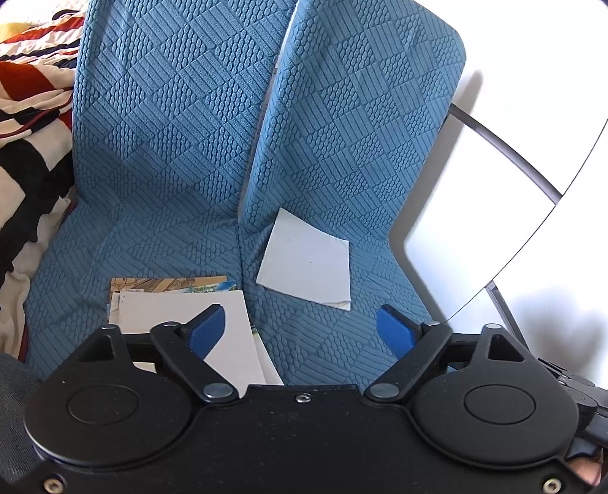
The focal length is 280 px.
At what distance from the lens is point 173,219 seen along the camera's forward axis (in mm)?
500

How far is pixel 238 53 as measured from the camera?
372 mm

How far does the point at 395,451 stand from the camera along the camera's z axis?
4.0cm

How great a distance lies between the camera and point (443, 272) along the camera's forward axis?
2.048 feet

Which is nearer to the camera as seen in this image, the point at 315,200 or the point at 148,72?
the point at 148,72

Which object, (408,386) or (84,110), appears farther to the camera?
(84,110)

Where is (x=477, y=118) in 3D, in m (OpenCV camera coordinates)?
(0.406, -0.281, 0.523)

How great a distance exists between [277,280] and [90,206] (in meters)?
0.40

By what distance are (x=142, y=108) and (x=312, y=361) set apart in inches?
19.49

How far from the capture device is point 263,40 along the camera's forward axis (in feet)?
1.20

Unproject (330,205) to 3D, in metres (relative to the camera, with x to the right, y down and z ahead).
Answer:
(0.059, -0.072, 0.600)

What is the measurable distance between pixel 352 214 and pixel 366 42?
36.7 cm

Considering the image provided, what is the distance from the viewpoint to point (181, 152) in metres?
0.46

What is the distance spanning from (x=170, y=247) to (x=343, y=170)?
354 millimetres

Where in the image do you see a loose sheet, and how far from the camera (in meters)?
[306, 262], 0.538 meters

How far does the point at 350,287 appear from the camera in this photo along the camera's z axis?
53.3cm

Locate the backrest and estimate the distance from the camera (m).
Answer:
(353, 125), 0.479 m

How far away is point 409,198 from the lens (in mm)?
737

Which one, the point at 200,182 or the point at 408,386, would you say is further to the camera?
the point at 200,182
